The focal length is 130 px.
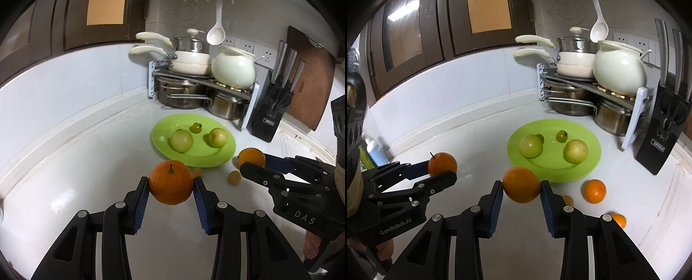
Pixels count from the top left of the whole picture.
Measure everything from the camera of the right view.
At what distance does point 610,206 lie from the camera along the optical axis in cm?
18.0

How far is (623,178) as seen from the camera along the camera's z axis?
0.709 feet

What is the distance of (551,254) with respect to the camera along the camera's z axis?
14.2 cm

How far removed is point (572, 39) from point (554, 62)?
0.552 ft

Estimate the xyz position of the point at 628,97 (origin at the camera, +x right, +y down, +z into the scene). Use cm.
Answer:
(25.3, -12.1, 22.2)

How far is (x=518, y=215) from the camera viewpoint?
0.20m

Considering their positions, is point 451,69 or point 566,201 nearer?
point 566,201

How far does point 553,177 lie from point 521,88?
1.330 ft

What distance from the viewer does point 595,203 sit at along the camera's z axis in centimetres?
18.0

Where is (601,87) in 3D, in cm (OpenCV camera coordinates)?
(20.6, -15.5, 26.9)

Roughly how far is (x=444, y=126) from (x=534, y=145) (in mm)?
367

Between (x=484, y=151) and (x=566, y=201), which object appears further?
(x=484, y=151)

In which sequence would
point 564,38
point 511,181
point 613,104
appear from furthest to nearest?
point 564,38 > point 613,104 > point 511,181

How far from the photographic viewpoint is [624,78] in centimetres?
19.2

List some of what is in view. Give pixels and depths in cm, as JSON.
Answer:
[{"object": "counter", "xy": [476, 151], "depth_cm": 33.9}, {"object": "smooth orange", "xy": [521, 184], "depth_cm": 10.8}]

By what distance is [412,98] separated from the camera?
0.33 m

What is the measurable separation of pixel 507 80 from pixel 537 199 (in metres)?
0.43

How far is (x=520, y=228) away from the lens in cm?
18.2
